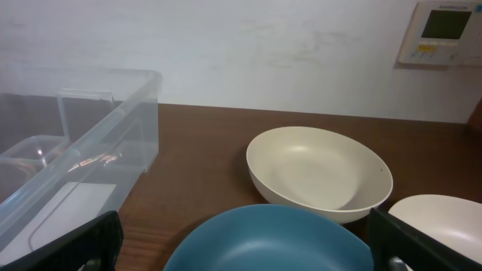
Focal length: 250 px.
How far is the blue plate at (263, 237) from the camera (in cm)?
24.6
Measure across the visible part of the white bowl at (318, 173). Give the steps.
Physical size ≈ 19.3 cm
Edges: (247, 151), (390, 193)
Apparent size = √((390 - 247)² + (193 - 151)²) = 149 px
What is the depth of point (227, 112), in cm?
60.1
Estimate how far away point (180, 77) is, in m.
0.60
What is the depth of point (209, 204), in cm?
33.3
